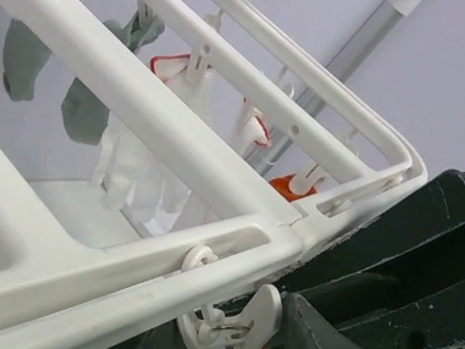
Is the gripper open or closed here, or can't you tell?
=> I can't tell for sure, since the dark green ribbed parts at the lower right don't clearly show whether it's open or closed.
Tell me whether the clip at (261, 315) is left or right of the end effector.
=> right
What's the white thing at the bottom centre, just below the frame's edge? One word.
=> Clip
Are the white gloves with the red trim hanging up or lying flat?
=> Hanging up
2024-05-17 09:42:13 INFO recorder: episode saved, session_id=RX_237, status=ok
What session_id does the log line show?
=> The session_id in the log line is RX_237.
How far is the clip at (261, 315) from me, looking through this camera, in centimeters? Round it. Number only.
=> 15
